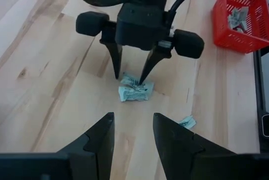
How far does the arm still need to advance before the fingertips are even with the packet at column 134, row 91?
0.171 metres

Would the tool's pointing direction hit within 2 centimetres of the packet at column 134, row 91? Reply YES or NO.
NO

